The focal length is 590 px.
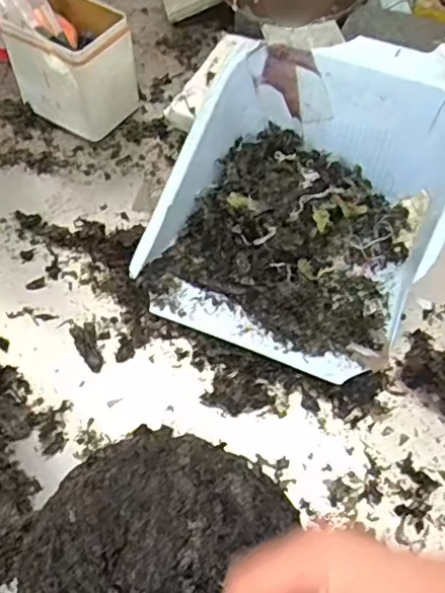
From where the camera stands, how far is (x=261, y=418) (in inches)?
19.18

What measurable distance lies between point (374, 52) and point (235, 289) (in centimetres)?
23.2

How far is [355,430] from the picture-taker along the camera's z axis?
0.481 metres

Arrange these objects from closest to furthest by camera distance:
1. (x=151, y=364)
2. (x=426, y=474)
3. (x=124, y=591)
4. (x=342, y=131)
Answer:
1. (x=124, y=591)
2. (x=426, y=474)
3. (x=151, y=364)
4. (x=342, y=131)

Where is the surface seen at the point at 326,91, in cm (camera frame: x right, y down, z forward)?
(9.4, -18.4, 54.7)

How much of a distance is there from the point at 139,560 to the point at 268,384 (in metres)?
0.172

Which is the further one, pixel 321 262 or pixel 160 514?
pixel 321 262

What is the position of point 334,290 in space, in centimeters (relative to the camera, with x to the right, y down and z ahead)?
(10.2, -0.5, 54.9)

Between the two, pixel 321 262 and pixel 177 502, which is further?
pixel 321 262

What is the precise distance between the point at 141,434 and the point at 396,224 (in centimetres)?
32.1

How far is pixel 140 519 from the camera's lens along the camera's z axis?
429mm

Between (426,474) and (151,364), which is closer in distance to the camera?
(426,474)

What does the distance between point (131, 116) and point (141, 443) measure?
0.388 metres

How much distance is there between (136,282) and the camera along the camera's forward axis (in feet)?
1.797

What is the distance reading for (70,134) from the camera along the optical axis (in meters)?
0.666

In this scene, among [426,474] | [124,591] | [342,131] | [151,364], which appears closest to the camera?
[124,591]

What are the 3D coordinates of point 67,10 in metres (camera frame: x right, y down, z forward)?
(-0.165, -0.304, 0.639)

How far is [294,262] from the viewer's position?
0.538 meters

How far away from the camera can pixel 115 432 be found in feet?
1.576

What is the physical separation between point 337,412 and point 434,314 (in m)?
0.133

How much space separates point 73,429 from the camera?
0.480 m

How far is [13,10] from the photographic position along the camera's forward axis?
1.971ft

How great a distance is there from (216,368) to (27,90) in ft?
1.265
